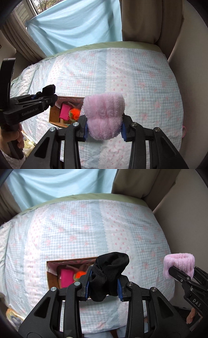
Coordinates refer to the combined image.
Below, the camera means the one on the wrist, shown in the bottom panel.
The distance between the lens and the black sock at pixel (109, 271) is 9.4 centimetres.
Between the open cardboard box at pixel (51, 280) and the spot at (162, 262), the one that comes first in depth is the open cardboard box at pixel (51, 280).
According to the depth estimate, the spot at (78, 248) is 43.2 centimetres from the camera.
